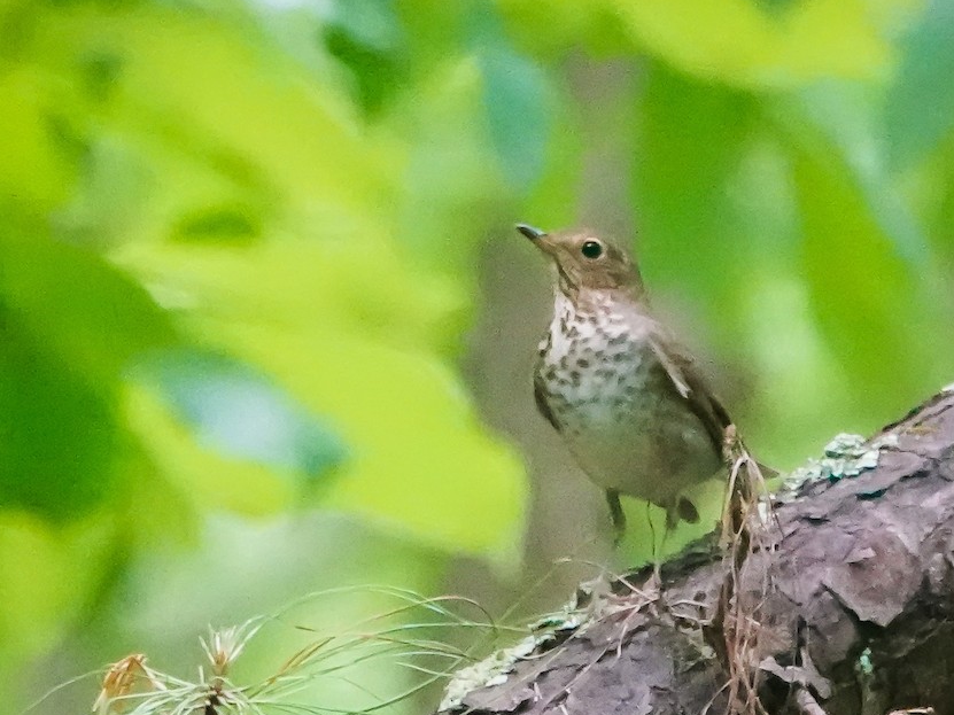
**Verify: width of the bird > 30 millimetres?**
Yes

**What is the distance between the camera and the bird? No need to be exact.**
635 millimetres

